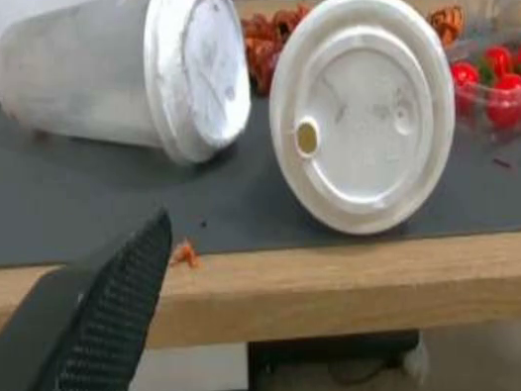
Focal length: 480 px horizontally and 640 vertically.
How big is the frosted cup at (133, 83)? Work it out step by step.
Real size ≈ 15.3 cm
Opposite edges: (23, 124), (242, 44)
Size in pixels = √((242 − 23)² + (124 − 44)²) = 233 px
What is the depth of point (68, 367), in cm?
7.4
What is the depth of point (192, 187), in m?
0.287
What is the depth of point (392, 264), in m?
0.236
